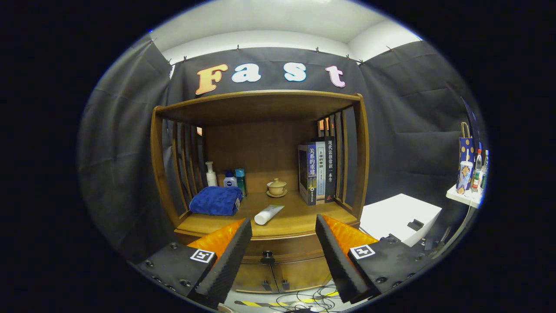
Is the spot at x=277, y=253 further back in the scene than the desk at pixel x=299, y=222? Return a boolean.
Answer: false
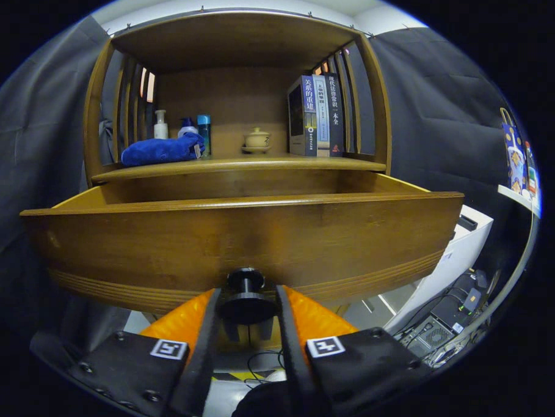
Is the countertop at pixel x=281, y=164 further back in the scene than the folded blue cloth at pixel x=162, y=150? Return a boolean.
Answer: false
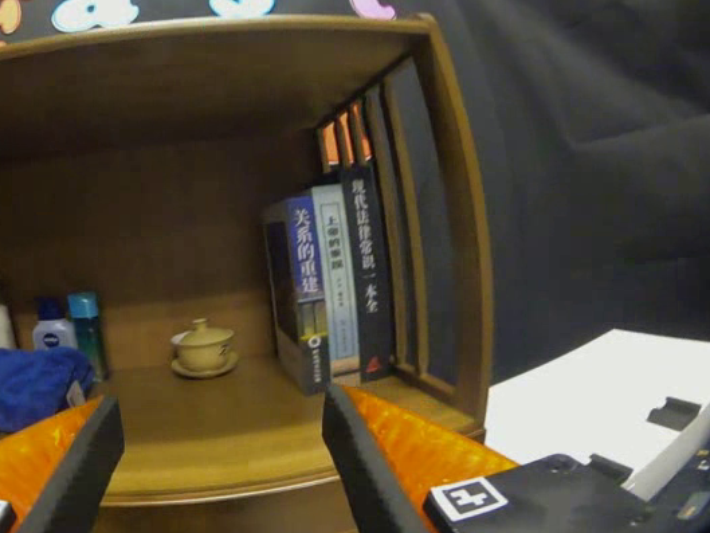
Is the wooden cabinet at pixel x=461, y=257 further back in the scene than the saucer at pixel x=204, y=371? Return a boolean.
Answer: false
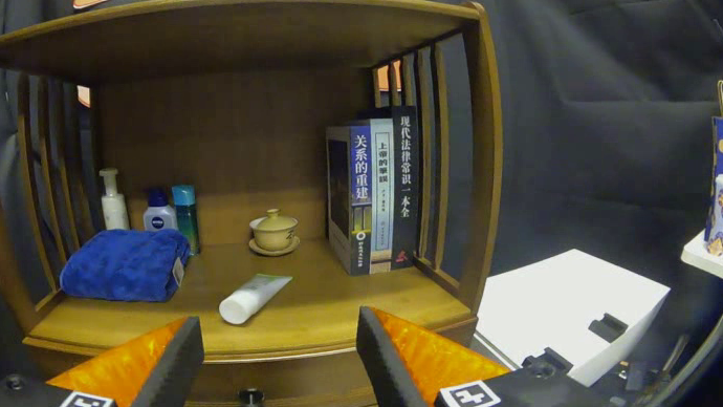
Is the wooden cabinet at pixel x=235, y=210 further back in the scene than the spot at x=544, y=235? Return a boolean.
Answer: false
